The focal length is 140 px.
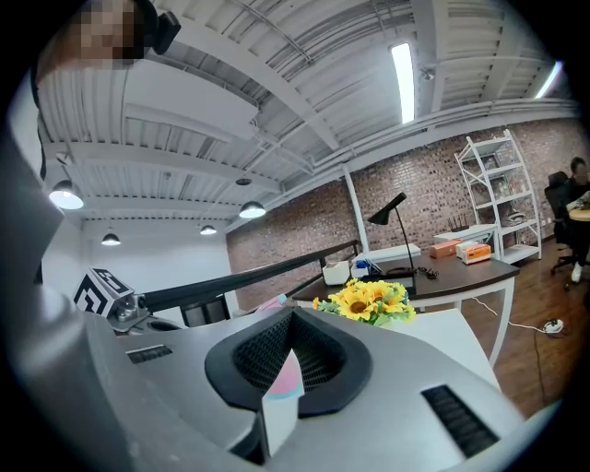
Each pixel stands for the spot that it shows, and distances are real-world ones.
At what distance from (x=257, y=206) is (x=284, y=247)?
1.55 meters

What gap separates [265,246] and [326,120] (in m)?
3.48

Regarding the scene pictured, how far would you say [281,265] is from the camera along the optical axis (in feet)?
3.05

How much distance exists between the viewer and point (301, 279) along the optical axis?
336.9 centimetres

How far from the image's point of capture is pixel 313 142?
2340mm

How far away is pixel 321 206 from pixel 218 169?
2.27 meters

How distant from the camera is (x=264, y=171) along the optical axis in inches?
119.61

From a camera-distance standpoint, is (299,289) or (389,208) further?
(299,289)

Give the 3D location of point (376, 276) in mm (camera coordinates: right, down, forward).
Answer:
(538, 273, 830)

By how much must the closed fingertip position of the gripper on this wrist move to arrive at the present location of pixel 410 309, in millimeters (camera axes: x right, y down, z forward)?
(254, 107, 121)

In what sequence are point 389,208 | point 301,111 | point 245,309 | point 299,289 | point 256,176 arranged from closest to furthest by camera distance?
point 389,208 → point 299,289 → point 301,111 → point 256,176 → point 245,309

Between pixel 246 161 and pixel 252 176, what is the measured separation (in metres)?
0.41

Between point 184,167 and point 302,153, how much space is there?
87.68 inches

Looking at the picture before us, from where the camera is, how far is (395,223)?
218.7 centimetres

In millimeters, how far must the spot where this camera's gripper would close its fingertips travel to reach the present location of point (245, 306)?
5771

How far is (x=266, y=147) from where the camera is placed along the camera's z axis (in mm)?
2198

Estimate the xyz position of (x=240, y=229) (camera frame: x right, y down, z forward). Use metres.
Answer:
(-2.076, -0.222, 5.007)

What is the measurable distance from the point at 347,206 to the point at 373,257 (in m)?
1.49

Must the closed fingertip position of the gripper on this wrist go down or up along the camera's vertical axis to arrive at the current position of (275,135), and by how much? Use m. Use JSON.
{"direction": "up", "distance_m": 1.736}

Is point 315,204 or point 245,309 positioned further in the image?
point 245,309

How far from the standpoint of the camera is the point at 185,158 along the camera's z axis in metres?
1.86

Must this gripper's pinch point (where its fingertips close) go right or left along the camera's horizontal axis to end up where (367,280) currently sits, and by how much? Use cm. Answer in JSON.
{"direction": "right", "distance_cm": 47.0}

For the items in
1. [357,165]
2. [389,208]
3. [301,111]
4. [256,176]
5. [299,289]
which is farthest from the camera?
[256,176]

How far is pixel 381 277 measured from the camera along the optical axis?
78.6 cm

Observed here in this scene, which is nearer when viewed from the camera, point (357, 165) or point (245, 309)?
point (357, 165)

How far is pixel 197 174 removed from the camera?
2100 millimetres

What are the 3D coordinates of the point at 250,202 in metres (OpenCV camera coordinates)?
(-0.836, -0.605, 2.469)
